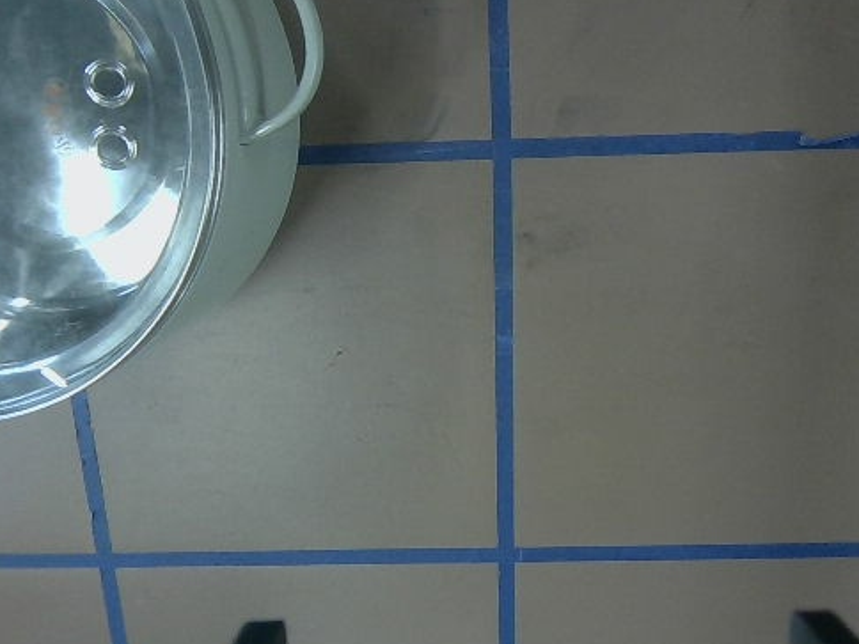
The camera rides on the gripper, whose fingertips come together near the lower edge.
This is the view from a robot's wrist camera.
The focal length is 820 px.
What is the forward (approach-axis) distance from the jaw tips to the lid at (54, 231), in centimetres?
about 24.5 centimetres
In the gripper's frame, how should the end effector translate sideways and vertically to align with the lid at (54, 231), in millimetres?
left by 214 millimetres, up by 84 millimetres
